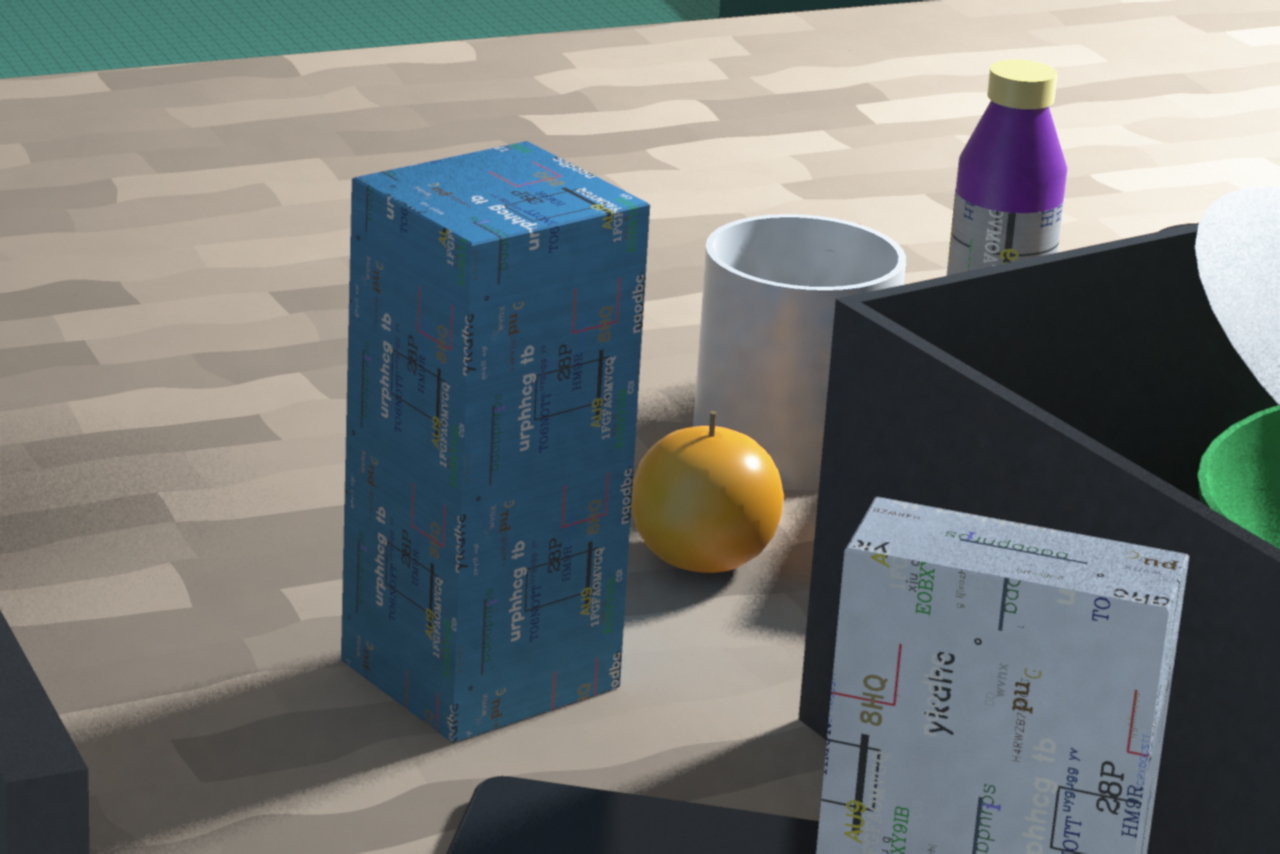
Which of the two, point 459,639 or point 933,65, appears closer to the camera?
point 459,639

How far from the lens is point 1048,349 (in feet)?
4.041

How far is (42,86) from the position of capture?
182.7cm

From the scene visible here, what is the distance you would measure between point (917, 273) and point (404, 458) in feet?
1.697

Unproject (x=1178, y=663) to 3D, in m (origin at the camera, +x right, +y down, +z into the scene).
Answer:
(0.170, 0.075, 1.052)

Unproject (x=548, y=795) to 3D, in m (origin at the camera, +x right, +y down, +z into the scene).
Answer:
(-0.032, 0.129, 1.167)

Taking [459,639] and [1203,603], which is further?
[459,639]

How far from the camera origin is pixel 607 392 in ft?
3.918

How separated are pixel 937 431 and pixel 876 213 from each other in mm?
599

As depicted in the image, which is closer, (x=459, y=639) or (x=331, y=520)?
(x=459, y=639)

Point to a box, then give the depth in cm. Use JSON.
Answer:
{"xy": [490, 434], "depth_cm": 116.6}

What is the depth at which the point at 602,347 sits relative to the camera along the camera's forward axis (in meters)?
1.184

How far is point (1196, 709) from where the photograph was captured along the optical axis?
104.8cm

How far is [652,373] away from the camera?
4.995 ft

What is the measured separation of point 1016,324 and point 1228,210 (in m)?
0.089

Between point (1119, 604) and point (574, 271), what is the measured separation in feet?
0.947

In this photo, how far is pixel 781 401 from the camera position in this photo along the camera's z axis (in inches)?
55.23

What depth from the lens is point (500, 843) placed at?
1.137 m
